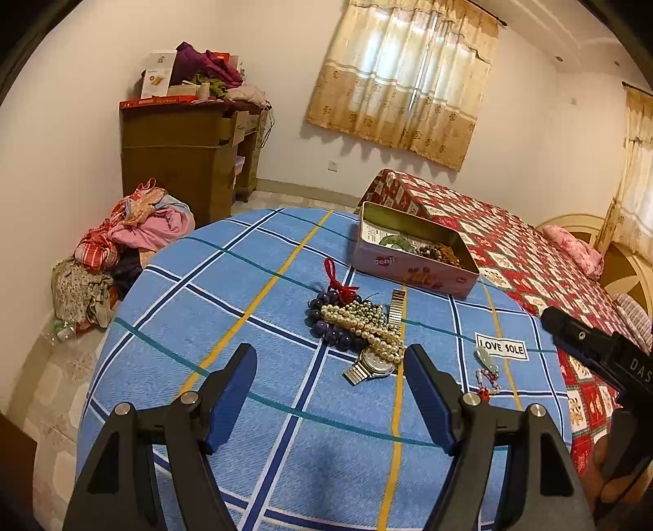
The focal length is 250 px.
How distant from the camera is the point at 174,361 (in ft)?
0.539

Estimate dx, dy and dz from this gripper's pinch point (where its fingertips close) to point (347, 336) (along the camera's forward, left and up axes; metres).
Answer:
(0.105, -0.017, -0.017)

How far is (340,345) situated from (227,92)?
154.0cm

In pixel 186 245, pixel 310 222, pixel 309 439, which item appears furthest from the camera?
pixel 310 222

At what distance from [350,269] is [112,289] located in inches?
41.31

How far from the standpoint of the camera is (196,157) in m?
0.911

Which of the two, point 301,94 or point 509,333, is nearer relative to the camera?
point 509,333

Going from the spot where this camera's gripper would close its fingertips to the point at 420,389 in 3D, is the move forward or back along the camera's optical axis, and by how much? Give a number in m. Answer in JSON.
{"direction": "back", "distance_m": 0.038}

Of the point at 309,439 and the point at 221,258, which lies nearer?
the point at 309,439

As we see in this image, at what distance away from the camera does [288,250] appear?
0.339m

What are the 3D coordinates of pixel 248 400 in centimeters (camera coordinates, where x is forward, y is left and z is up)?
(16.0, 5.8, -8.6)

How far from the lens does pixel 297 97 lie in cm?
166.9

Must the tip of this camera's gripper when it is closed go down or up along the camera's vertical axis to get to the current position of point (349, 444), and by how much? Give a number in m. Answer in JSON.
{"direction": "down", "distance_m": 0.080}

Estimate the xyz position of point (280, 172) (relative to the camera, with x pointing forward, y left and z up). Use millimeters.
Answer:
(2094, 437, 990)

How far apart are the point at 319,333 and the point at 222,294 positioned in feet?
0.349

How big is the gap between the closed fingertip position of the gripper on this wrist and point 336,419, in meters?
0.078

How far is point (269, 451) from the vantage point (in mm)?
134

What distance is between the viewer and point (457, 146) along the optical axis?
73.64 inches

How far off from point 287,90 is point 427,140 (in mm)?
1279

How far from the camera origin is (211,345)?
189 mm

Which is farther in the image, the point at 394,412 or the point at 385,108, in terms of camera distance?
the point at 385,108

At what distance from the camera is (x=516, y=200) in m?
2.170

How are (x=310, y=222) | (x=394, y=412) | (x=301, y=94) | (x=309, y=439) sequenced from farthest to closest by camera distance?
(x=301, y=94), (x=310, y=222), (x=394, y=412), (x=309, y=439)

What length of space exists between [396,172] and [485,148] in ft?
4.971

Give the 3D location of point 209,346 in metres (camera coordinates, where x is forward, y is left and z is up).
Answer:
(0.188, 0.100, -0.054)

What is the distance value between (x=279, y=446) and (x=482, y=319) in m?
0.321

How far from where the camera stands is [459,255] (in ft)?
1.360
